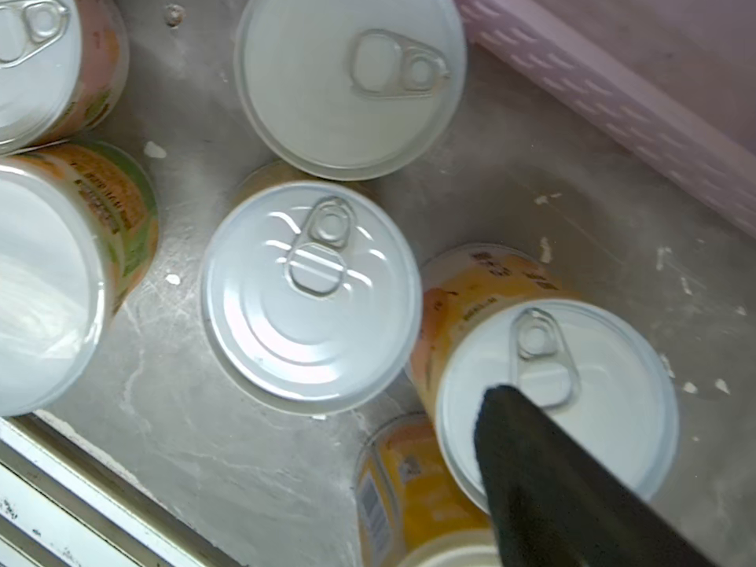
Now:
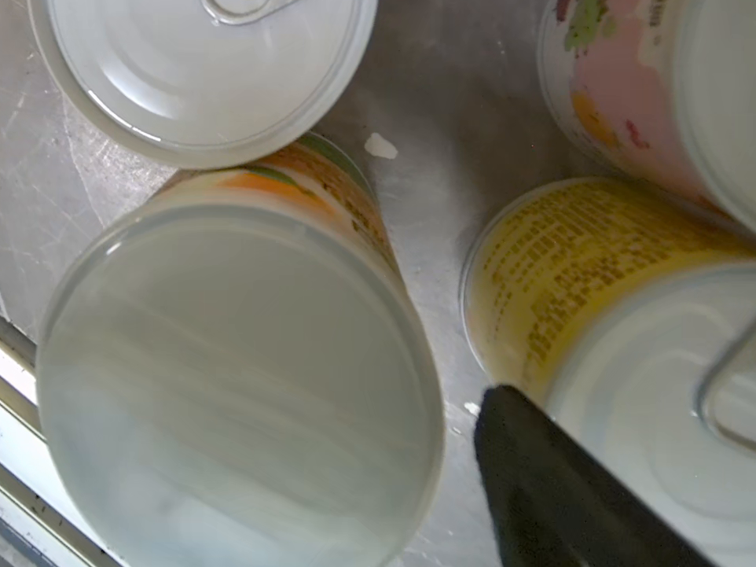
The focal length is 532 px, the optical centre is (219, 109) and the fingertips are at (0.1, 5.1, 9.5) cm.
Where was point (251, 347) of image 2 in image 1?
out of view
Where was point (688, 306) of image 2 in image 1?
[270, 213]
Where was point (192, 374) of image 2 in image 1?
out of view
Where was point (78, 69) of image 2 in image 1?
out of view
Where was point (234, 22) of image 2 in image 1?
[7, 66]
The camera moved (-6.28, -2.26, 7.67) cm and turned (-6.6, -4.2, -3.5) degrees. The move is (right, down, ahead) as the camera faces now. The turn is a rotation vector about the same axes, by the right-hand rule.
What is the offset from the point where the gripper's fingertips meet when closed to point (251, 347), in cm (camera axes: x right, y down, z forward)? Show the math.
Match in image 1: out of view, so can't triangulate
Depth: about 9.3 cm
Right of the camera: about 0.6 cm
Down from the camera: about 3.9 cm
From the fingertips = (right, down, depth) - fingertips = (0.6, 3.9, 9.3) - (0.1, 5.1, 9.5) = (0.5, -1.2, -0.2) cm
Between the fingers? maybe
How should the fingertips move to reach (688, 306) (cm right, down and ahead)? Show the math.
Match in image 1: (270, 213)
Lens distortion: small
Without the rotation = (270, 213) rotated by (6.6, 4.2, 3.5) degrees = (304, 155)
Shift in x = 304 - 688 = -384 px
Pixels from centre = 304 - 219 = 85 px
Depth = (focal length * move right - pixels from centre * move ahead) / shift = (532 * (-6.28) - 85 * 7.67) / (-384) = (-3340.96 - 651.95) / (-384) = -3992.91 / (-384) = 10.4 cm
Right of the camera: about 9.2 cm
Down from the camera: about 3.6 cm
From the fingertips = (right, down, depth) - fingertips = (9.2, 3.6, 10.4) - (0.1, 5.1, 9.5) = (9.1, -1.5, 0.9) cm
Between the fingers? no
